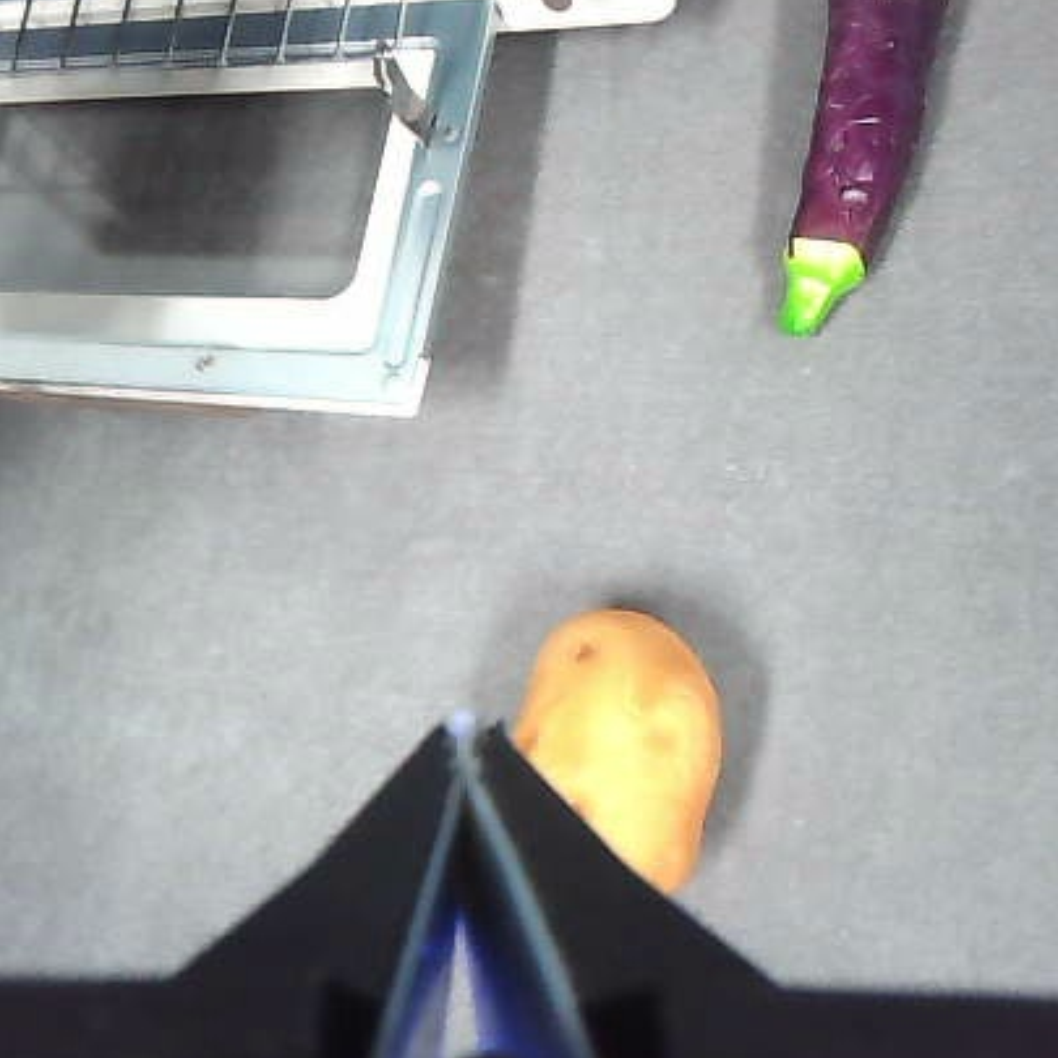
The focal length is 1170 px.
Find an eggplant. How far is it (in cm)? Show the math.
Location: (868, 97)
Endpoints: (815, 110), (924, 125)
Apparent size = √((924 − 815)² + (125 − 110)²) = 110 px
True size ≈ 3.7 cm
Distance = focal length × true size ÷ apparent size = 1170 × 3.7 ÷ 110 = 39.4 cm
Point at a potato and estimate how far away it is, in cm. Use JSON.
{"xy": [625, 737], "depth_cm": 34.5}
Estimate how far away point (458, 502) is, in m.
0.441
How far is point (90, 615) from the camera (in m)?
0.479
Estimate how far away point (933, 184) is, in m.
0.412
